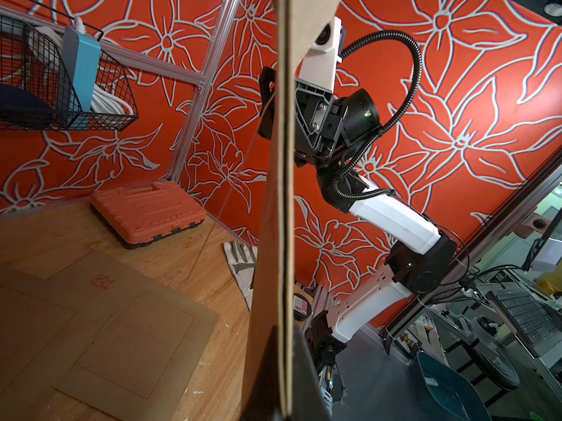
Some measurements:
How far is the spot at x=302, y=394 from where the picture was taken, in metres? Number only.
0.063
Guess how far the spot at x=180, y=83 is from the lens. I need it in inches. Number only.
30.6
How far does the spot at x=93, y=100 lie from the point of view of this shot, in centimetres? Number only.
47.0
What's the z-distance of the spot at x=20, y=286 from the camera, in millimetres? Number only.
454
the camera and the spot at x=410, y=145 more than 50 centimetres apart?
yes
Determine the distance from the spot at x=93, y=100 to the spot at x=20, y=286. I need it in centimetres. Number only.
35.6
